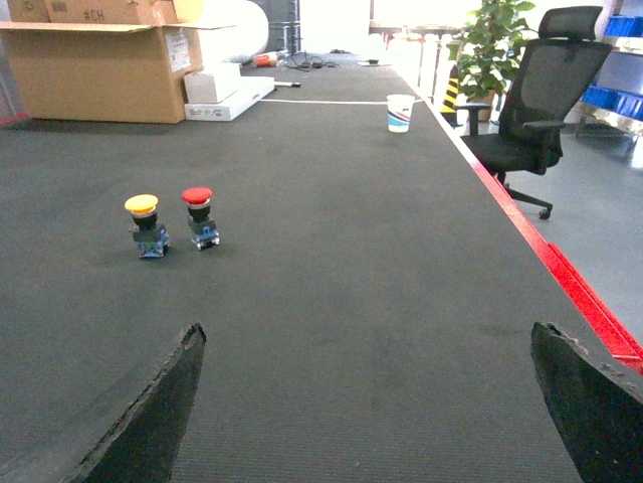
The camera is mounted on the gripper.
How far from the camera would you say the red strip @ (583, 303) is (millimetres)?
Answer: 472
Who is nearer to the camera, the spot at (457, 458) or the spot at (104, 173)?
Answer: spot at (457, 458)
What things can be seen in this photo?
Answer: Two small capped bottles, cardboard boxes, a paper cup, an office chair, a plant and gripper fingers
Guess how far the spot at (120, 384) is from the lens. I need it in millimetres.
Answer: 75
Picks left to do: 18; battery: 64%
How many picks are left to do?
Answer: 18 picks
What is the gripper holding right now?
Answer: Nothing
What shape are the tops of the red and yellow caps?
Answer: Round
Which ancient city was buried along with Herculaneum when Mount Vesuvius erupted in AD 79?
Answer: Pompeii
